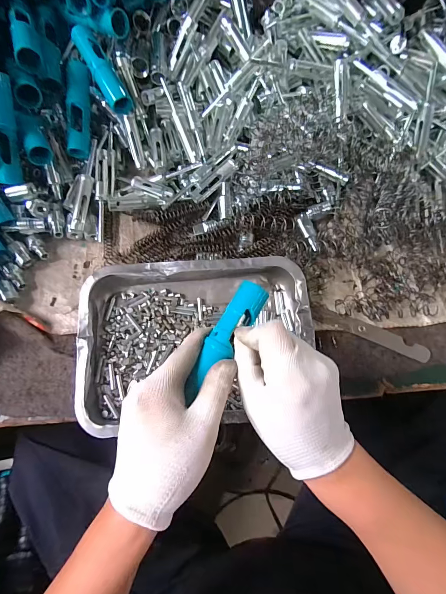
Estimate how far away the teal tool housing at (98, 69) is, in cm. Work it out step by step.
Edges: (75, 25), (126, 114)
True size ≈ 14.0 cm
Apparent size = sqrt((126 - 75)^2 + (114 - 25)^2) = 103 px
Focal length ≈ 310 px
Depth = focal length * true size / apparent size = 310 * 14.0 / 103 = 42.1 cm
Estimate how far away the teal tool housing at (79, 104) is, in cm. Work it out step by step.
Edges: (77, 59), (79, 160)
True size ≈ 13.8 cm
Apparent size = sqrt((79 - 77)^2 + (160 - 59)^2) = 101 px
Depth = focal length * true size / apparent size = 310 * 13.8 / 101 = 42.4 cm
